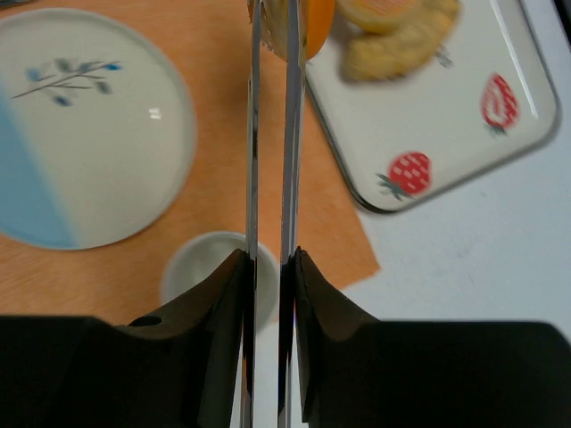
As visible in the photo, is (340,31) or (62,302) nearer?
(62,302)

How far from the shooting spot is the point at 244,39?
33.0cm

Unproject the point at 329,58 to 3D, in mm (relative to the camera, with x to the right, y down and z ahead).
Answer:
(45, -164, 355)

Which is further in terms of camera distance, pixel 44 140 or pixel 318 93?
pixel 318 93

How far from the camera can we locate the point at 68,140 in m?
0.305

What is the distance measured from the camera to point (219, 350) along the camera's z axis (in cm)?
8.7

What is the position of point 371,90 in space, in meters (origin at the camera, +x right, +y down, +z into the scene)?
(0.089, -0.134, 0.363)

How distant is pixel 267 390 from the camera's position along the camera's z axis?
1.137ft

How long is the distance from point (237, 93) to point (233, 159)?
6.3 centimetres

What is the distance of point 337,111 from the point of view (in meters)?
0.357

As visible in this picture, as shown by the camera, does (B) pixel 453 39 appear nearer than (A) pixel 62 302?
No

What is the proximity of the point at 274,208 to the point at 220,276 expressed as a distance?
231 millimetres

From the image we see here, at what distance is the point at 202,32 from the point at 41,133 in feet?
0.557

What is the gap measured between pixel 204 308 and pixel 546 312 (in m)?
0.466

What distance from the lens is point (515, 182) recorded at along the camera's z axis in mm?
396

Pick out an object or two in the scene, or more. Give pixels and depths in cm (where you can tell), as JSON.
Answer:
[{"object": "yellow mug", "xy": [194, 267], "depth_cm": 24.4}, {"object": "round golden bun", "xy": [318, 24]}]

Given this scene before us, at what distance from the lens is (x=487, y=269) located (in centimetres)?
39.1

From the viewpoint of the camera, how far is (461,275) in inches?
15.17
